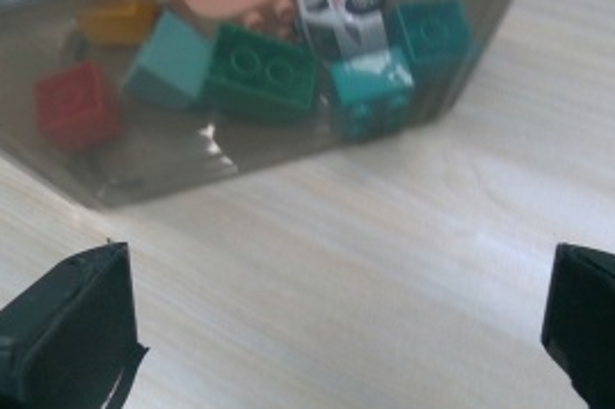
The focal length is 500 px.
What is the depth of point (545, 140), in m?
0.229
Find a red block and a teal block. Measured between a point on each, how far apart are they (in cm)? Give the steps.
Red block: pixel (76, 97), depth ≈ 14.9 cm
Teal block: pixel (170, 65), depth ≈ 14.7 cm
Gap in the image plane ≈ 3.0 cm
Depth gap = 14.9 - 14.7 = 0.2 cm
Distance = sqrt(gap in the image plane^2 + depth gap^2) = sqrt(3.0^2 + 0.2^2) = 3.0 cm
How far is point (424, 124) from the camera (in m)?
0.236
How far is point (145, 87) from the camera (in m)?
0.154
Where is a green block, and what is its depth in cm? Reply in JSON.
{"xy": [430, 30], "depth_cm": 17.3}
